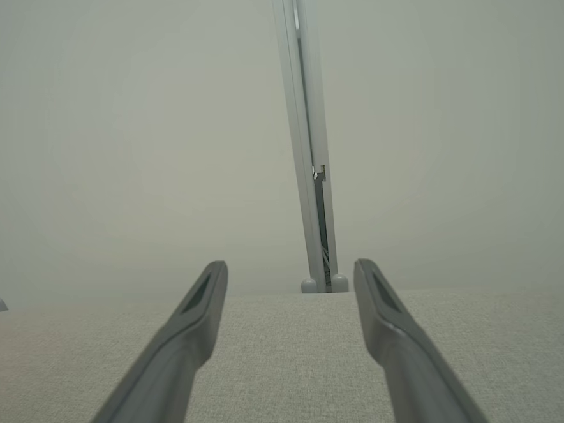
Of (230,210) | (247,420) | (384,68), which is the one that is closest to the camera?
(247,420)

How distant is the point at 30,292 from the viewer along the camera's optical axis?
874 millimetres

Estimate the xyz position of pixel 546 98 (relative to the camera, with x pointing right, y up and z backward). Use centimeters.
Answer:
(48.5, 20.8, -55.6)

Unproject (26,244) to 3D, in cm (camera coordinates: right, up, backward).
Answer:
(-68.3, -8.9, -82.1)

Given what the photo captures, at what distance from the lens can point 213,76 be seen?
631 mm

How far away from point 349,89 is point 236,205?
34.2 cm

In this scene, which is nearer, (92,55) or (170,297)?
(92,55)

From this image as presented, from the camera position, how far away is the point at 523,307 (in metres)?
0.359

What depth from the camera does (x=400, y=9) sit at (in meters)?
0.554

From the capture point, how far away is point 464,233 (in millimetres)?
660

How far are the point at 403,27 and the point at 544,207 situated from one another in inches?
17.89

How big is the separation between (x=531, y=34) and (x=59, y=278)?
1.198m

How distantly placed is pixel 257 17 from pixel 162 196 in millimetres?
427

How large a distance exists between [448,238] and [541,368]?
43.5cm

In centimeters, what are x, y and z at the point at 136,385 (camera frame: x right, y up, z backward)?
(-2.9, -3.5, -6.1)

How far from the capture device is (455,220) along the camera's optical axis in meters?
0.655

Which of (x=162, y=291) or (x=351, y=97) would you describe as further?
(x=162, y=291)

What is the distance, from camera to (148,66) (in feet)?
2.099

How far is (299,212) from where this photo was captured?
697mm

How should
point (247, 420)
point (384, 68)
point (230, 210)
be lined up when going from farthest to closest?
point (230, 210), point (384, 68), point (247, 420)

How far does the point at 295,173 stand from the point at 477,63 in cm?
39.4

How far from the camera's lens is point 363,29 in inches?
22.62

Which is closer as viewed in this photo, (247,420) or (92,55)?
(247,420)
